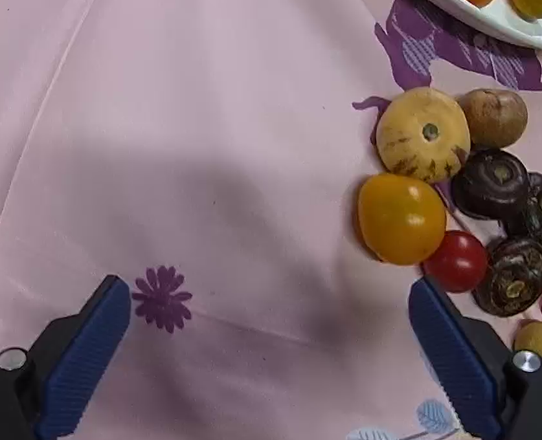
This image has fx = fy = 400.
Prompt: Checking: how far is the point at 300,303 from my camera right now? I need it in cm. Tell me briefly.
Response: From the viewpoint of this photo, the point at 300,303 is 17.3 centimeters away.

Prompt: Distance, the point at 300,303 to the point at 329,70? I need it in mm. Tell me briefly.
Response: A string stretched from the point at 300,303 to the point at 329,70 would measure 118 millimeters.

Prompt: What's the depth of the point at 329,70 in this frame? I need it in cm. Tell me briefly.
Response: The point at 329,70 has a depth from the camera of 19.5 centimeters.

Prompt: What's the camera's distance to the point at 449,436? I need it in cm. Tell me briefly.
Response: Along the camera's viewing axis, the point at 449,436 is 17.5 centimeters out.

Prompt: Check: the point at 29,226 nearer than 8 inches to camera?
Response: yes

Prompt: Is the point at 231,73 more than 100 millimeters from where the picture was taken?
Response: yes

